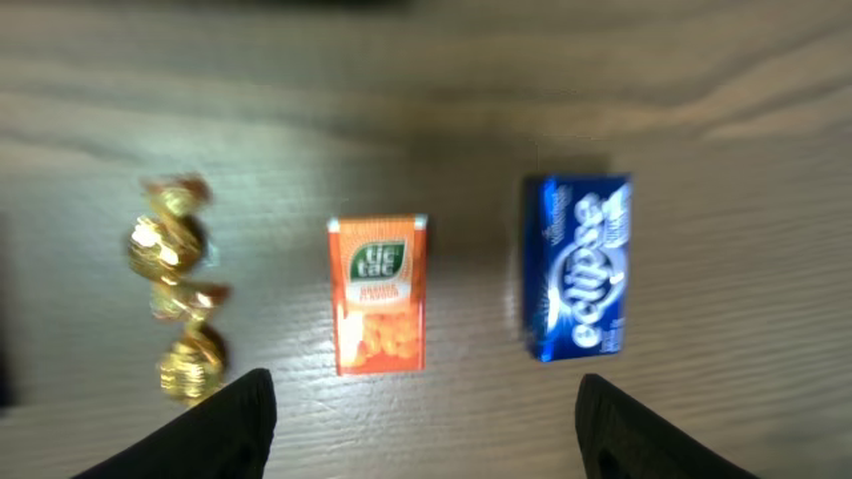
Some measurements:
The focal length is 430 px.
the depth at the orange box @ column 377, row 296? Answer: The camera is 16.6 cm from the orange box.
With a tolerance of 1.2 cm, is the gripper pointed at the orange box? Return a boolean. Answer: false
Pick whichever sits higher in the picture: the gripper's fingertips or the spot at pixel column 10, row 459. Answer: In the picture, the gripper's fingertips appear higher than the spot at pixel column 10, row 459.
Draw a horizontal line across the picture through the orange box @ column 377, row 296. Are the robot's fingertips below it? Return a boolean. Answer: True.
